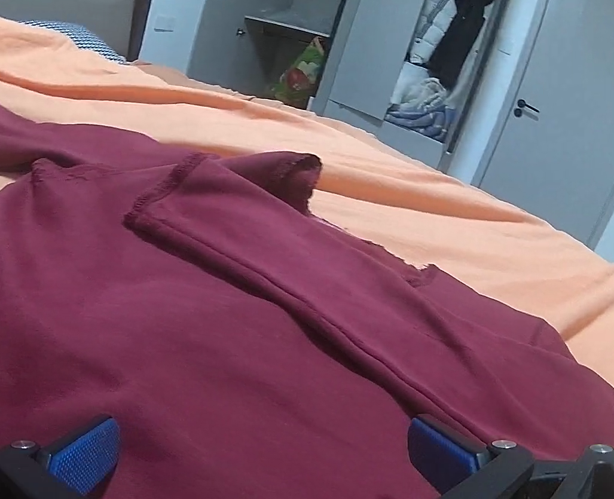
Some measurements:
Operator: Between the spot at x=584, y=95 and the spot at x=344, y=343, which is nearer the lens? Use a full sentence.
Robot: From the camera's viewpoint, the closer of the spot at x=344, y=343 and the spot at x=584, y=95 is the spot at x=344, y=343.
Operator: The spot at x=318, y=322 is it farther from camera than the spot at x=598, y=69? Yes or no?
Robot: No
Operator: Please tell me the depth of the spot at x=247, y=52 as seen from the camera. Use a full sentence.
Robot: Along the camera's viewing axis, the spot at x=247, y=52 is 3.25 m out.
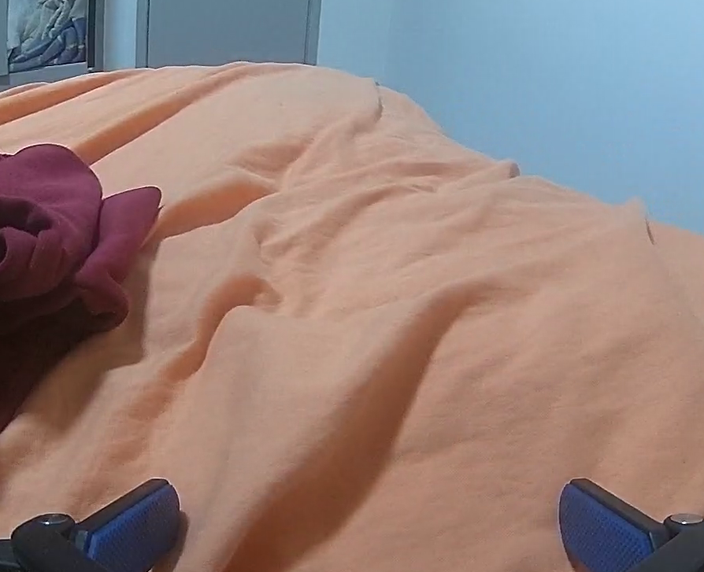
Operator: Between the spot at x=251, y=31 and the spot at x=444, y=69, which is nearer the lens? Use a full sentence.
Robot: From the camera's viewpoint, the closer of the spot at x=444, y=69 and the spot at x=251, y=31 is the spot at x=444, y=69.
Operator: The spot at x=226, y=179 is it farther from camera than the spot at x=592, y=123? Yes or no?
Robot: No
Operator: Please tell me the depth of the spot at x=605, y=185 as seen from the camera. Use a full sentence.
Robot: Along the camera's viewing axis, the spot at x=605, y=185 is 1.47 m out.
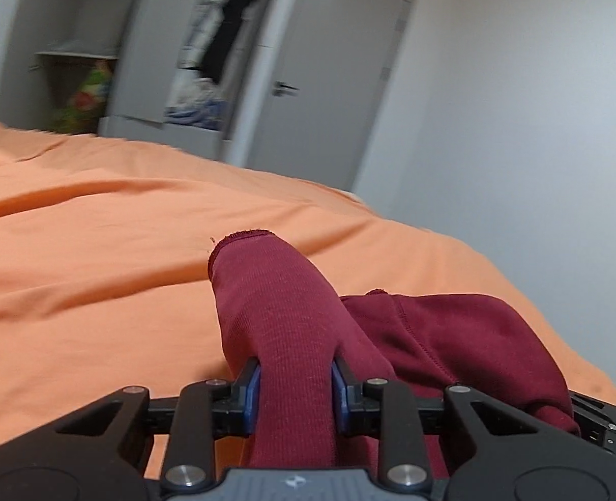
Operator: Between the spot at x=454, y=262 and the spot at x=27, y=400, which is nearer the lens? Use a full sentence.
Robot: From the camera's viewpoint, the closer of the spot at x=27, y=400 and the spot at x=454, y=262 is the spot at x=27, y=400.
Operator: The spot at x=85, y=334 is it farther from camera than the spot at x=132, y=270? Yes or no?
Robot: No
Operator: Please tell me the depth of the spot at x=250, y=489 as seen from the camera. Use a full sentence.
Robot: Along the camera's viewing axis, the spot at x=250, y=489 is 0.06 m out.
